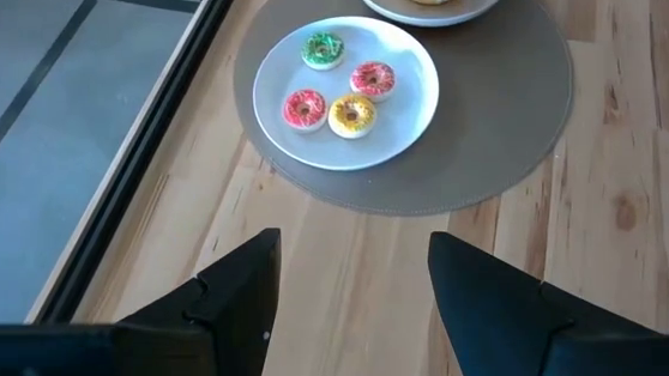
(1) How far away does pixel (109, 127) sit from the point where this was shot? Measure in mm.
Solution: That's 1566 mm.
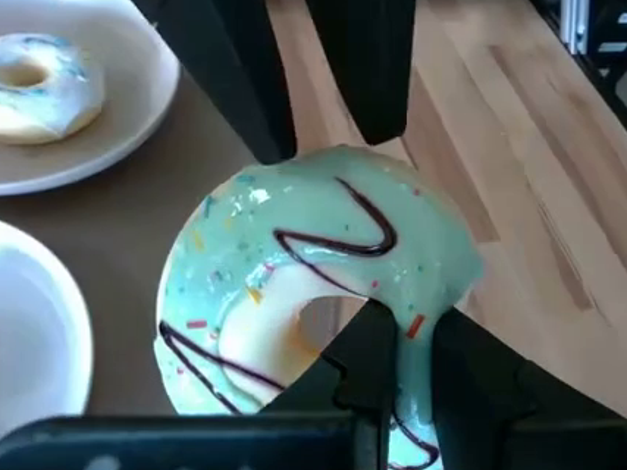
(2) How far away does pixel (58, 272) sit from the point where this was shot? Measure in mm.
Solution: That's 264 mm.
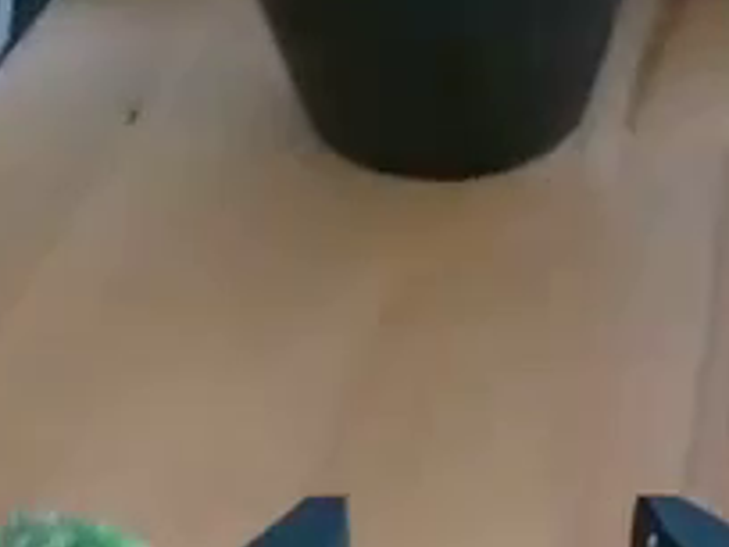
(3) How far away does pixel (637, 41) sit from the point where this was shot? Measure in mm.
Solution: That's 346 mm.
